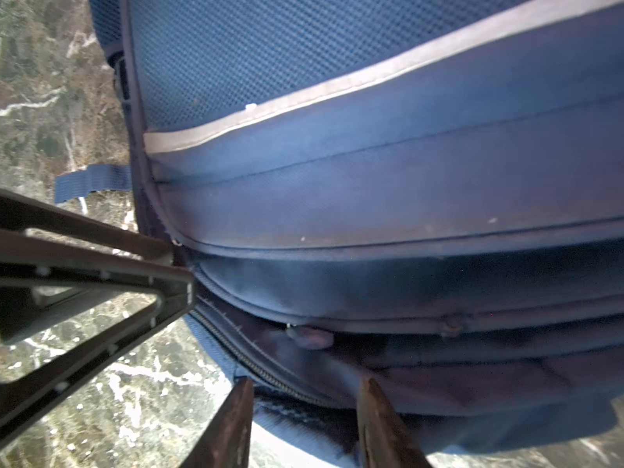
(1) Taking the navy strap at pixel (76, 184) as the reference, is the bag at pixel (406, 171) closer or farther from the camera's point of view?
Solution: Closer.
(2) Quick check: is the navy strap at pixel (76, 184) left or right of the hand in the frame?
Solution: Left.
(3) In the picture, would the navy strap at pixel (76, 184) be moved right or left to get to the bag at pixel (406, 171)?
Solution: Right.
